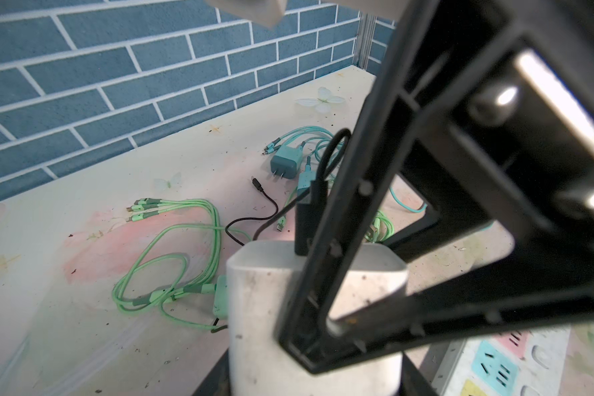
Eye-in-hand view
Using screen coordinates where y increases downward, is the dy needed to move a cursor from the teal charger at [283, 163] to the plug at [256, 309] positive or negative?
positive
To make the teal charger at [283, 163] as far from the camera as the plug at [256, 309], which way would the teal charger at [283, 163] need to move, away from the camera or toward the camera?
toward the camera
In top-left-origin pixel coordinates, is the y of the plug at [256, 309] minus the y of the teal charger at [283, 163] positive or negative?
positive
